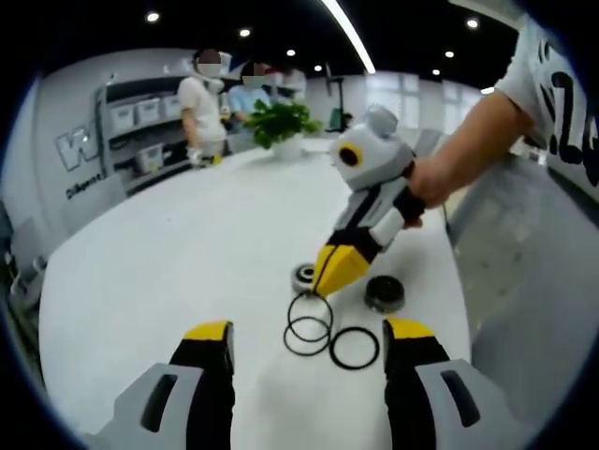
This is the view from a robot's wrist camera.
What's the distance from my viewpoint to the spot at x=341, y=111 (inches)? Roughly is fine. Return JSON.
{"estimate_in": 73}
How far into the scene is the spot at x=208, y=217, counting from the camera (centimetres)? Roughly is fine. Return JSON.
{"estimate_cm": 40}
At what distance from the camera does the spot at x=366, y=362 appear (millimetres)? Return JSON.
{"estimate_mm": 137}
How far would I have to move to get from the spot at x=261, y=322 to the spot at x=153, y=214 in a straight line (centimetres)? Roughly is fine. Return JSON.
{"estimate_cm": 50}
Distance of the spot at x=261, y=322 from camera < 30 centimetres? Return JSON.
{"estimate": true}
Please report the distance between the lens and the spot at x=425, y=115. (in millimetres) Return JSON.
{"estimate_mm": 3698}
